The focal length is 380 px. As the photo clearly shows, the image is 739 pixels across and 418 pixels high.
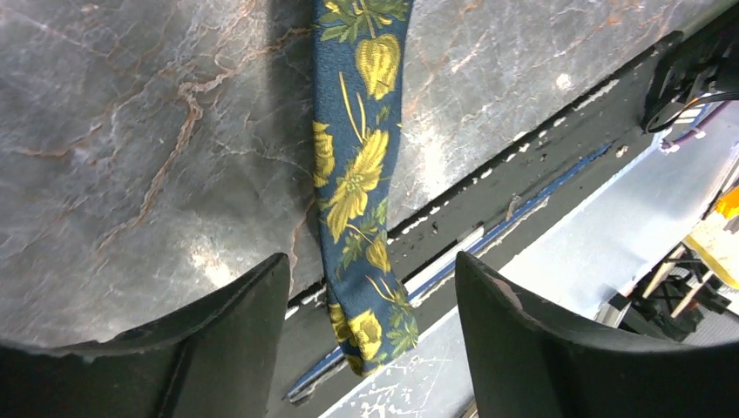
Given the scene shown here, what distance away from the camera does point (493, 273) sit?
0.114m

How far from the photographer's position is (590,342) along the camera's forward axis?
0.199 feet

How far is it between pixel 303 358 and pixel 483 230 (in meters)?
0.146

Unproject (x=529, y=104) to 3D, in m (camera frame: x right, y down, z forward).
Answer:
(0.089, -0.061, 0.217)

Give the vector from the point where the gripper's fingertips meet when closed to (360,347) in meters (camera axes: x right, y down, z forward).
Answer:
(-0.005, 0.043, 0.020)

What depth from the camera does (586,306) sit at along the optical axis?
1.942 feet

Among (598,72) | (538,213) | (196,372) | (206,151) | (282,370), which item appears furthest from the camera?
(538,213)

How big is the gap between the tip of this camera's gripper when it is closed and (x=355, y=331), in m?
0.037

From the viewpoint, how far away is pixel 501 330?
0.312 feet

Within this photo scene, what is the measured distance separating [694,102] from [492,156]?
24.7cm

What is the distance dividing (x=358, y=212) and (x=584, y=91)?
0.187 m

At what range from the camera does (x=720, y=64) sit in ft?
1.017

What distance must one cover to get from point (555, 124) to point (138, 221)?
241 mm

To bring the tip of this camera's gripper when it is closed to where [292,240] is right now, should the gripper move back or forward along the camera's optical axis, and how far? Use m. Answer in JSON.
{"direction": "forward", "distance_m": 0.020}

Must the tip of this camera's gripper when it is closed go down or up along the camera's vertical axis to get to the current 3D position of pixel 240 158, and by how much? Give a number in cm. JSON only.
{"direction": "up", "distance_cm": 3.7}

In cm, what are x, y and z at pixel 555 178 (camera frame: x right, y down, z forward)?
(13.8, -2.5, 28.8)

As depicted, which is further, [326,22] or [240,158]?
[240,158]

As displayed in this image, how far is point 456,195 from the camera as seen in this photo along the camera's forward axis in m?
0.225

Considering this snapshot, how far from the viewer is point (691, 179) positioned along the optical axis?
0.542 meters

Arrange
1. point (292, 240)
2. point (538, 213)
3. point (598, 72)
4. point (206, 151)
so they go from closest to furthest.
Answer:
point (206, 151), point (292, 240), point (598, 72), point (538, 213)

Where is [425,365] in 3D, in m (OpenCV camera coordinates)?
(0.044, 0.137, 0.331)

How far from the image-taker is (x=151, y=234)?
0.131 metres

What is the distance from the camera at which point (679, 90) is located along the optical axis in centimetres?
30.2

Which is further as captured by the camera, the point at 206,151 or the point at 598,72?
the point at 598,72

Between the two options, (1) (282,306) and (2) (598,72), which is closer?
(1) (282,306)

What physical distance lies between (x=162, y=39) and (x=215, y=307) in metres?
0.074

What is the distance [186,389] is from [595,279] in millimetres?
578
